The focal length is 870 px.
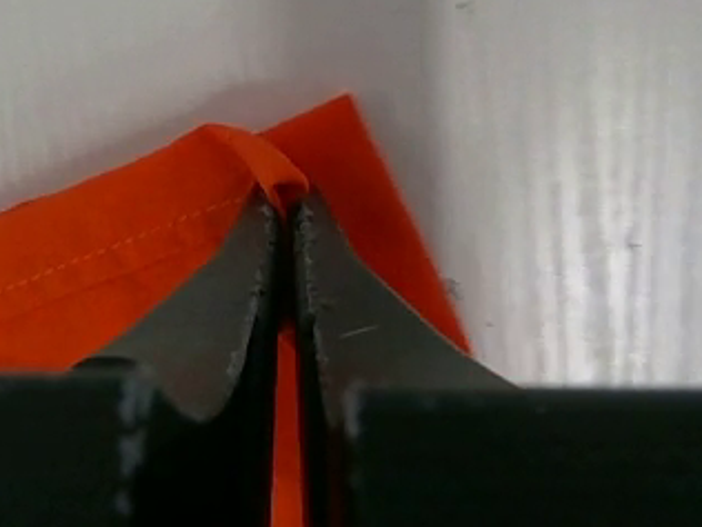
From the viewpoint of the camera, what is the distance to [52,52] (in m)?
0.182

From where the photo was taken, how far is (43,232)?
177 millimetres

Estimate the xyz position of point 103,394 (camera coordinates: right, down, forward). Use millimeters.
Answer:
(-10, 6, 37)

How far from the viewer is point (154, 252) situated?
0.174m

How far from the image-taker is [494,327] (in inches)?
7.41

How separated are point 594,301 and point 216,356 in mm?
112

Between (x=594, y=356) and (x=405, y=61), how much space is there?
72 millimetres

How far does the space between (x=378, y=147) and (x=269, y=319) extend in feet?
0.262

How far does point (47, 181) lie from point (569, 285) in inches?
4.45

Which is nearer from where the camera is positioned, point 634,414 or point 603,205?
point 634,414

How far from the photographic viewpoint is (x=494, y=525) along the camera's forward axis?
0.116 feet

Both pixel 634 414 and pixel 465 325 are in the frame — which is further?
pixel 465 325

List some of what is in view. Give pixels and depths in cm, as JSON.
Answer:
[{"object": "leg hem", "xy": [274, 172], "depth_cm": 16.5}]

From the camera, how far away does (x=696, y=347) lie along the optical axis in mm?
186

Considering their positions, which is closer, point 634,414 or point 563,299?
point 634,414

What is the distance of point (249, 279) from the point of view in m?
0.124

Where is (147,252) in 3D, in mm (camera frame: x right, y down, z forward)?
(-40, -2, 174)

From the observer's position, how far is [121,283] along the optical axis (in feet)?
0.576
